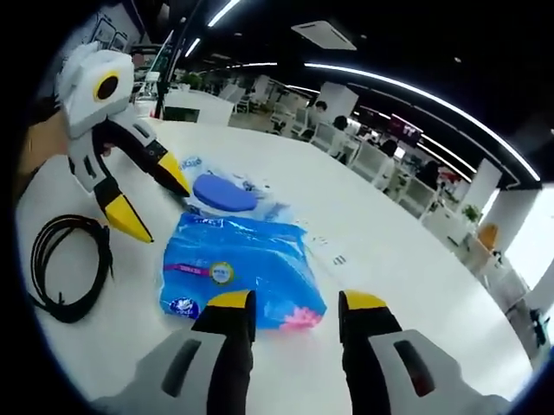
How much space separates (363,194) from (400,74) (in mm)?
3921

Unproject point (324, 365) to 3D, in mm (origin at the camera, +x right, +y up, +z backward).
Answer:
(28, -145, -125)

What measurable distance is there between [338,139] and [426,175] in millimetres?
1548

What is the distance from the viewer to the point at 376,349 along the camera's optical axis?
0.152 ft

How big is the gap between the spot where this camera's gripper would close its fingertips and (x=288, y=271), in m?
0.019

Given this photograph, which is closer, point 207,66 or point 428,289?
point 428,289

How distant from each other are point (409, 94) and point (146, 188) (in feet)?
17.563

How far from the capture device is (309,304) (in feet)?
0.446

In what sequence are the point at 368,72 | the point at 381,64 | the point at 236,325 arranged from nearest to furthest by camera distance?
1. the point at 236,325
2. the point at 381,64
3. the point at 368,72

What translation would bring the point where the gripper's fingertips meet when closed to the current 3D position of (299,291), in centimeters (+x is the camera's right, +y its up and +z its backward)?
(-0.8, -0.8, -0.7)

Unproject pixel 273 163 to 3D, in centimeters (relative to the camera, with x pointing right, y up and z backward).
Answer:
(-6.0, 13.2, -50.7)

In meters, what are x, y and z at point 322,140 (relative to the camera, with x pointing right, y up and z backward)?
(0.466, 1.173, -2.898)

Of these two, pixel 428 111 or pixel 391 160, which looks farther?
pixel 428 111

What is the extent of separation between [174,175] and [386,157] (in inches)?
97.67

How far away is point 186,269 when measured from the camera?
11.3cm

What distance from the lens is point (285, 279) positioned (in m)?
0.133

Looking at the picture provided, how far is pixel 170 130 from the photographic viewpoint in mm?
454

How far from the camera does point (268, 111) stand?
4853mm

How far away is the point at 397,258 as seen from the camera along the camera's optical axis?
338 mm

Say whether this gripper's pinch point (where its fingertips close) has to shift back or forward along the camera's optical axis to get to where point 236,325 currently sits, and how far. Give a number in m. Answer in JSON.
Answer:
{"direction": "back", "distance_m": 0.058}

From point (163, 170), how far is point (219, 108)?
2.053m

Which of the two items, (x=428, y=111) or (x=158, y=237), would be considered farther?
(x=428, y=111)

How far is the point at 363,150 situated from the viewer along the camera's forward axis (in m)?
2.383

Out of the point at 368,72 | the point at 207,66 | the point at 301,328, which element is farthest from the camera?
the point at 207,66

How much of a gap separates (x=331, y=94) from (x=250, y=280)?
18.275 ft

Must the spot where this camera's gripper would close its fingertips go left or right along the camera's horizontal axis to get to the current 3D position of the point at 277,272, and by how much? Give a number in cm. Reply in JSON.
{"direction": "left", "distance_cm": 2.4}

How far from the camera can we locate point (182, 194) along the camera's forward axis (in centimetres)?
16.9
